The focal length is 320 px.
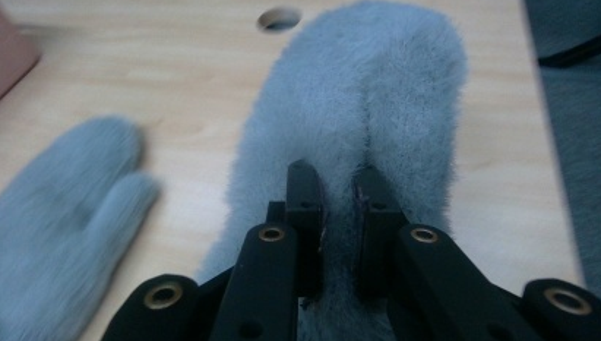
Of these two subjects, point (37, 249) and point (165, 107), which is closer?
point (37, 249)

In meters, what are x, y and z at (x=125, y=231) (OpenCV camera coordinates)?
(-0.120, 0.042, 0.214)

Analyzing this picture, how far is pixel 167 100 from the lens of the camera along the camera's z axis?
1.001ft

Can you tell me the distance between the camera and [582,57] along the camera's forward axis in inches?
41.19

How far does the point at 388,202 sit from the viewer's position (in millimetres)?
81

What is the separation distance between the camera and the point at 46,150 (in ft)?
0.800

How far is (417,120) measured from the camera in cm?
10.9

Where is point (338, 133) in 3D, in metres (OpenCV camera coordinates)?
(0.012, -0.012, 0.104)

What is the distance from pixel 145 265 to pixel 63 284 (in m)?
0.046

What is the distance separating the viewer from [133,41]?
1.206ft

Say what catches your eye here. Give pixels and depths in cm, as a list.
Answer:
- flat mitten (54, 215): 21.1 cm

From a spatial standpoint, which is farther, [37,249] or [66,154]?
[66,154]

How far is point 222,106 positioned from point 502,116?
23.6 cm

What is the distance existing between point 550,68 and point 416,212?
1356mm

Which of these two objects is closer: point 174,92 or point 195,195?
point 195,195

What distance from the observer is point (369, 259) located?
0.264 ft

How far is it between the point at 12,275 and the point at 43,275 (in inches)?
0.72

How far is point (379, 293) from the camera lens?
3.25 inches
